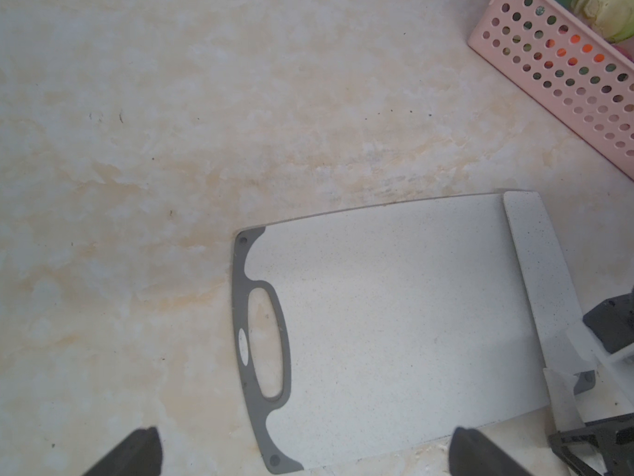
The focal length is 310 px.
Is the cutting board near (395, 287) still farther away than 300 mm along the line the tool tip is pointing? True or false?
False.
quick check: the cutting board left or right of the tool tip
Right.
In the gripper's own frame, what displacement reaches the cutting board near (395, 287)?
98 mm right, then 72 mm down, then 186 mm forward.
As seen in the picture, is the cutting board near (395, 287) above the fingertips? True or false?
True.
